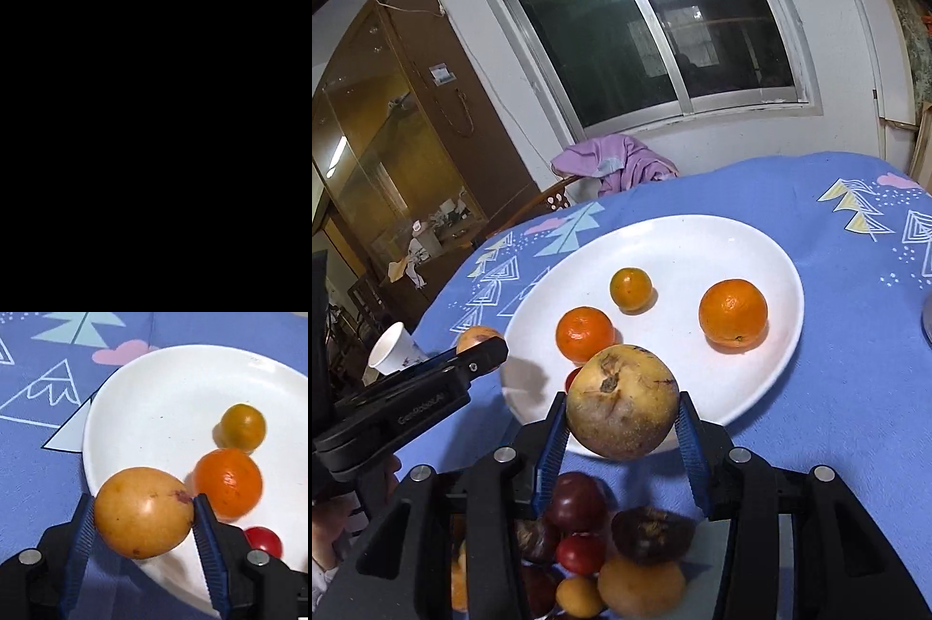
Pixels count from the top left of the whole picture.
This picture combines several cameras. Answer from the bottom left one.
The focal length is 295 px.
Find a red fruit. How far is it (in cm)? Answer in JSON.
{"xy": [264, 540], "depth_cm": 14.7}
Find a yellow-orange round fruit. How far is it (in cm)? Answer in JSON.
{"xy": [143, 512], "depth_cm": 10.3}
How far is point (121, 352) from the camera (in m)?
0.308
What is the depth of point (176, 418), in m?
0.247
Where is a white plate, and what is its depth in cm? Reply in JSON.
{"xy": [176, 387], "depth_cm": 26.4}
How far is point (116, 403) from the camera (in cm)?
22.0
